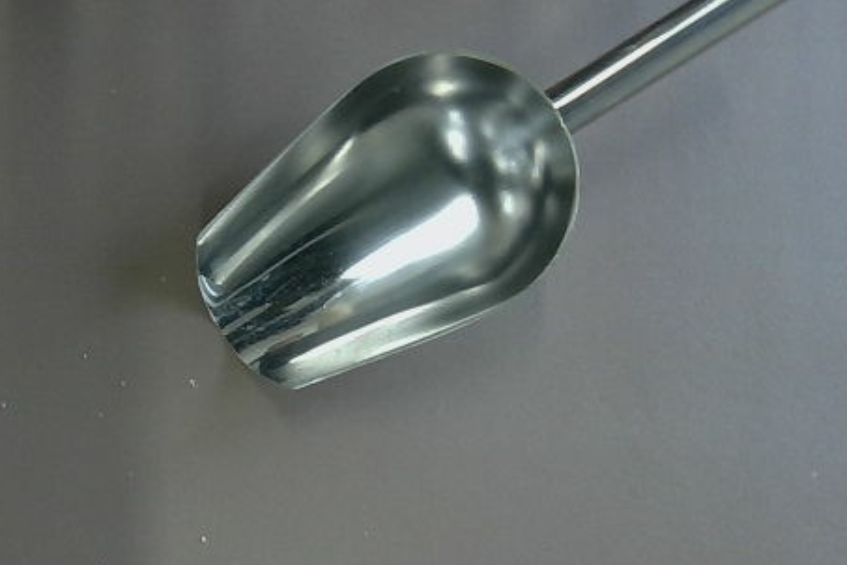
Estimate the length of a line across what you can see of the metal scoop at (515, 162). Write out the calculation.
Physical size ≈ 8.0 cm
Opposite edges: (446, 55), (563, 237)
Size in the image = sqrt((563 - 446)^2 + (237 - 55)^2) = 216 px
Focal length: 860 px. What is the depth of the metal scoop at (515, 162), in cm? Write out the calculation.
Depth = focal length * physical size / size in the image = 860 * 8.0 / 216 = 31.9 cm
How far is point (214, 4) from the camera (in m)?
0.349
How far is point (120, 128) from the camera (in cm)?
34.8
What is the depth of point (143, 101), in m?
0.348
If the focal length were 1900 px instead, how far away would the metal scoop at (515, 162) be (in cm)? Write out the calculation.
Depth = focal length * physical size / size in the image = 1900 * 8.0 / 216 = 70.4 cm
